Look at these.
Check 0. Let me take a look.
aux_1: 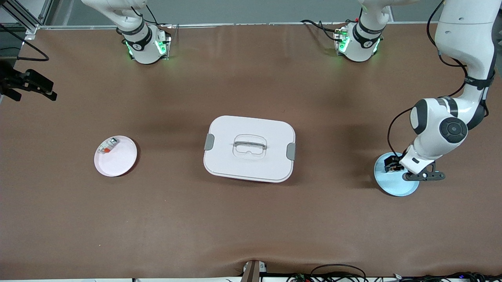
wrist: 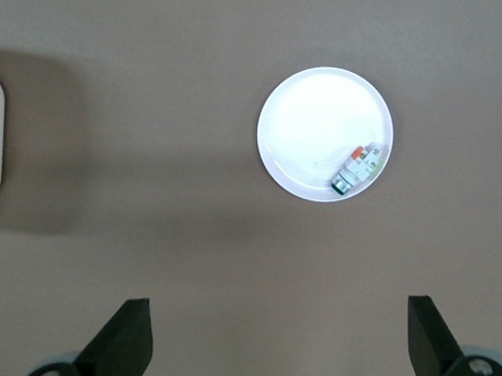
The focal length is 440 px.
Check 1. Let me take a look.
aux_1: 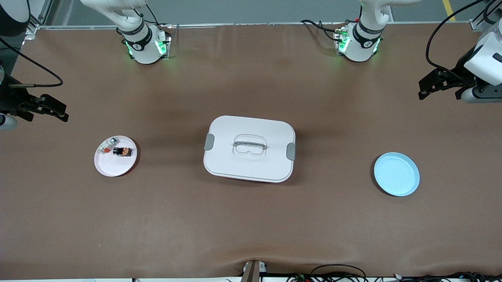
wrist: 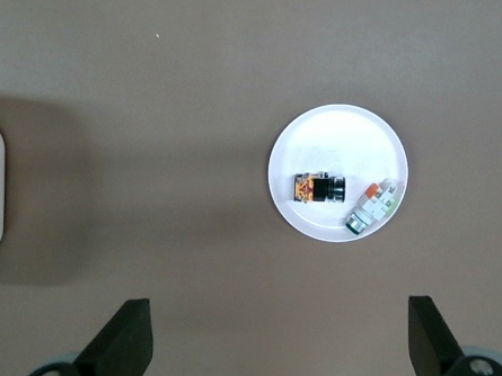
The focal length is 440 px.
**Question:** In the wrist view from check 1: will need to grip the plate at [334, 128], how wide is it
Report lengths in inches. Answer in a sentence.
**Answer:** That'd be about 7.4 inches.

